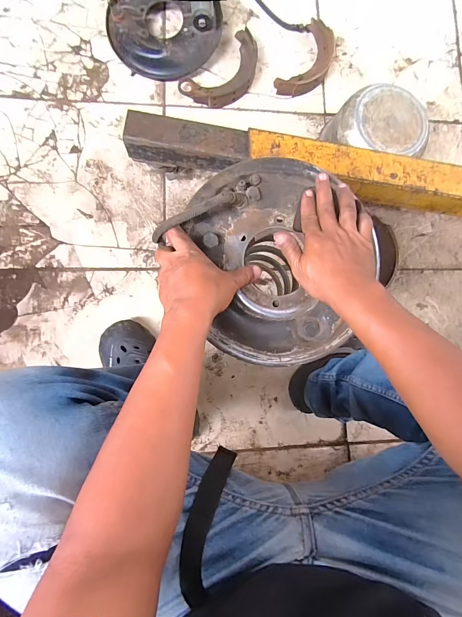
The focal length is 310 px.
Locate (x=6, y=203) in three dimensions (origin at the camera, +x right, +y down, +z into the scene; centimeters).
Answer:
(-49.4, -22.9, 67.8)

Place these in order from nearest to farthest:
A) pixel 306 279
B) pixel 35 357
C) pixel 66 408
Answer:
pixel 66 408, pixel 306 279, pixel 35 357

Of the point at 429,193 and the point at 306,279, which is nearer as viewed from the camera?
the point at 306,279

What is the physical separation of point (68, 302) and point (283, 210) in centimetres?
50.8

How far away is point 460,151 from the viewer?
2.676 feet

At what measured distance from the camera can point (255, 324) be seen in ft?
1.393

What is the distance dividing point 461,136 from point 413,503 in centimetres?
92.8

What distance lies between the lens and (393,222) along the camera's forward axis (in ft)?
2.532

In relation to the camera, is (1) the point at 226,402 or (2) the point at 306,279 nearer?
(2) the point at 306,279

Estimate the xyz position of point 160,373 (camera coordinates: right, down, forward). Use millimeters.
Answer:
(-63, 59, 279)

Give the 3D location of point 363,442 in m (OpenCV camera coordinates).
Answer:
(0.302, 0.303, 0.701)

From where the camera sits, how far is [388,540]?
1.030ft

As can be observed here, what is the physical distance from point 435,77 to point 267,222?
0.810m

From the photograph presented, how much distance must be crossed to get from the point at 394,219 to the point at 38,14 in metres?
0.975

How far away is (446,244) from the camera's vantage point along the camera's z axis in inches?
31.04

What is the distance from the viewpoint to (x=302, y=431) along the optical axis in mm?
695

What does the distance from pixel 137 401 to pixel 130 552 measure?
10.4cm

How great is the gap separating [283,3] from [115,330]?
914 mm

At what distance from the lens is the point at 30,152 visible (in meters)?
0.692

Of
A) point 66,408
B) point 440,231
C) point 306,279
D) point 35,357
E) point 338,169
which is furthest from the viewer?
point 440,231

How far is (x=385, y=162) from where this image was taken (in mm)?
602

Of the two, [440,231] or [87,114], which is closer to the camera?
[87,114]

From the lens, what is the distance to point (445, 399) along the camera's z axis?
27.0 cm
